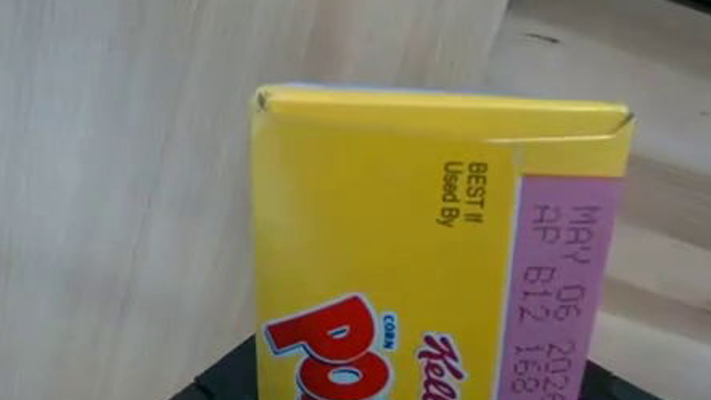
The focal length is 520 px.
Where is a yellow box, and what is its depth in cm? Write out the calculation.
Location: (438, 193)
Edge pixels: (258, 310), (595, 310)
Apparent size = 595 - 258 = 337 px
Actual size ≈ 4.1 cm
Distance from the camera = focal length × actual size / apparent size = 520 × 4.1 / 337 = 6.3 cm
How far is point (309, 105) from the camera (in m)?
0.058
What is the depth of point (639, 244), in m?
0.247
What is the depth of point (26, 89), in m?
0.200
